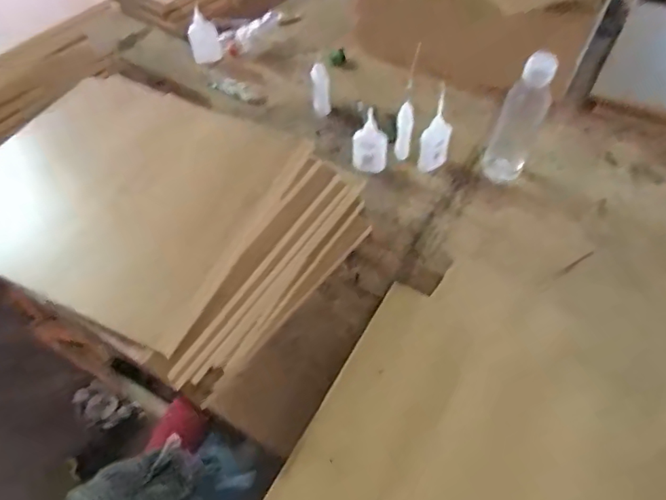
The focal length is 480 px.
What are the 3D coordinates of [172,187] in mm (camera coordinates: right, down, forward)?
(-220, -86, 658)

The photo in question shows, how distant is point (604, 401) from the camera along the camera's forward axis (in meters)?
0.46

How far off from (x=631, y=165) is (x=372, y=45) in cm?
44.1

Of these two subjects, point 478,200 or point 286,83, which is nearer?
point 478,200

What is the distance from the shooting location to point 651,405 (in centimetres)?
45.9

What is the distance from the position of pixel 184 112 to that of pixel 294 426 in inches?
16.57

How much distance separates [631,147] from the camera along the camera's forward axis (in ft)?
2.25

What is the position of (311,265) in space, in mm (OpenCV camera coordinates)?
(-25, 19, 578)

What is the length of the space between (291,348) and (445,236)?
0.793 feet

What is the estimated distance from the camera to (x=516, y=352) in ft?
1.65

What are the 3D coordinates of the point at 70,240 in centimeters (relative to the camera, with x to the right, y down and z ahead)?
(-34.9, -1.2, 63.7)

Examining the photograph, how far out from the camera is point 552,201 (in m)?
0.64

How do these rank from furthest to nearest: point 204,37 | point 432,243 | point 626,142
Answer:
point 204,37 > point 626,142 > point 432,243

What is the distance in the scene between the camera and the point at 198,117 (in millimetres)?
629

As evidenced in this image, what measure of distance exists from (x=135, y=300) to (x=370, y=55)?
54.8 cm

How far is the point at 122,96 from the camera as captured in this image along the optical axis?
0.64 meters

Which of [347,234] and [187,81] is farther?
[187,81]

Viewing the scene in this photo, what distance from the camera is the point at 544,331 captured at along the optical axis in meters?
0.53

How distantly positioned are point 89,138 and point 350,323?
1.304 feet

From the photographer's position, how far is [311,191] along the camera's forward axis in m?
0.56

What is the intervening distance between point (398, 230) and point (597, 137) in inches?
13.29

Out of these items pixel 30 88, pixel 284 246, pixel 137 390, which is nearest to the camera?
pixel 284 246

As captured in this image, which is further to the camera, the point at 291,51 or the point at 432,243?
the point at 291,51
